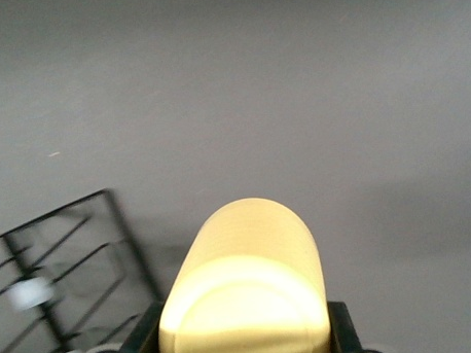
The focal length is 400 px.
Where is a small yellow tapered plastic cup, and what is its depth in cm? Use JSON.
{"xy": [244, 333], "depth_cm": 13.7}
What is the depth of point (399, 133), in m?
0.40
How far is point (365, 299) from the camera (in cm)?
43.5
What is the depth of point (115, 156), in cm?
41.9
